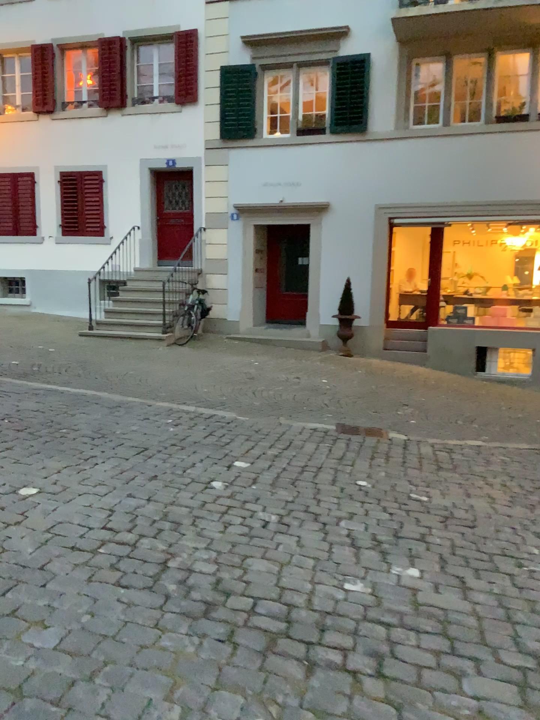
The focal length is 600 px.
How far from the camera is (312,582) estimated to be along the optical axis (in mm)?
2746

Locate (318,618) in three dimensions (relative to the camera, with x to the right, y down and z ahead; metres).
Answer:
(0.20, 1.09, 2.43)

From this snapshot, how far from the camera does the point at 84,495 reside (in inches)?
140

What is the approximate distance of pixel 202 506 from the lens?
140 inches

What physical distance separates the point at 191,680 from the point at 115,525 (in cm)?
132

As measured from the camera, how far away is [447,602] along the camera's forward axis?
8.77 ft

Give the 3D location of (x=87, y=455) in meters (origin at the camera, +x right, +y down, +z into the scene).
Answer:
(-1.32, 0.75, 4.32)

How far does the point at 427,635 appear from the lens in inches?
93.4

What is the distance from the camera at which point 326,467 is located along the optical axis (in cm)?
466

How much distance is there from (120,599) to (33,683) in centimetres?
55

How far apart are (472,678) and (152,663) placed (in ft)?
3.72

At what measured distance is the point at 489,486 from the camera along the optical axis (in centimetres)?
454

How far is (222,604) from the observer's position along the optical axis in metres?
2.46

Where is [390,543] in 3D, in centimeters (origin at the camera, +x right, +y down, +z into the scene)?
(68, 106, 330)

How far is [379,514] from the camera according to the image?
147 inches
